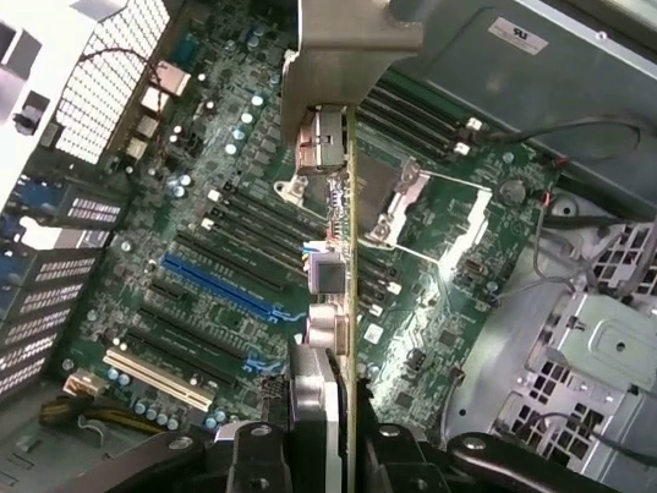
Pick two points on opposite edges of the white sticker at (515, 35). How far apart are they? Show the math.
Real span ≈ 3.1 cm
Opposite edges: (492, 23), (542, 49)
Span in the image = √((542 − 492)² + (49 − 23)²) = 56 px
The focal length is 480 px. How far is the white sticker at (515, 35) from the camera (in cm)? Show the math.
Distance from the camera = focal length × real span / span in the image = 480 × 3.1 / 56 = 26.6 cm
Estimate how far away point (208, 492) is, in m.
0.096
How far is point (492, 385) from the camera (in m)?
0.393
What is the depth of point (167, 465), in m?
0.092
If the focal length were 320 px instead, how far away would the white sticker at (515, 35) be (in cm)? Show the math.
Distance from the camera = focal length × real span / span in the image = 320 × 3.1 / 56 = 17.7 cm
